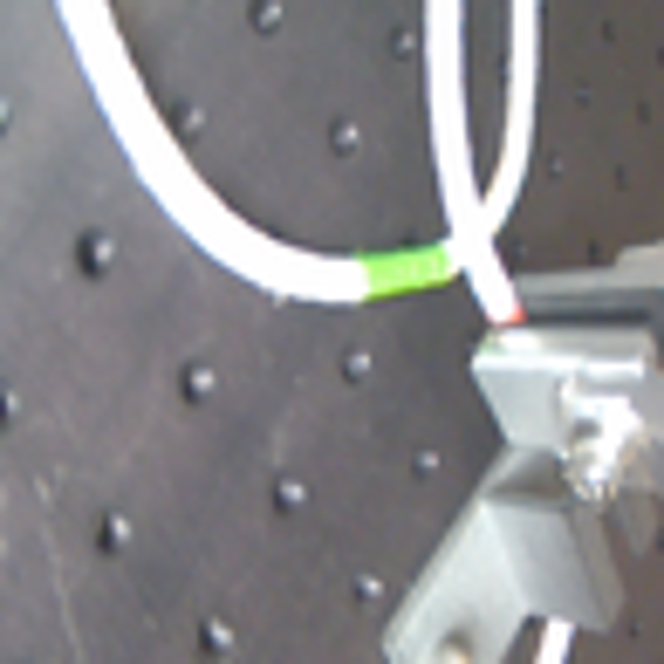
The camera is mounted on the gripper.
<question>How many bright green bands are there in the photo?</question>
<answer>One</answer>
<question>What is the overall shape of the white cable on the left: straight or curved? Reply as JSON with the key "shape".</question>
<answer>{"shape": "curved"}</answer>
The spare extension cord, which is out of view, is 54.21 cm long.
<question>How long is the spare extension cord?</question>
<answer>54.21 cm</answer>
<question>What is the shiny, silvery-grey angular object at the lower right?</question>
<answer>It is a bent metal bracket or clamp-like fixture.</answer>
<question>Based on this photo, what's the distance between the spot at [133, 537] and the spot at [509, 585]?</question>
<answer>9.5 centimetres</answer>
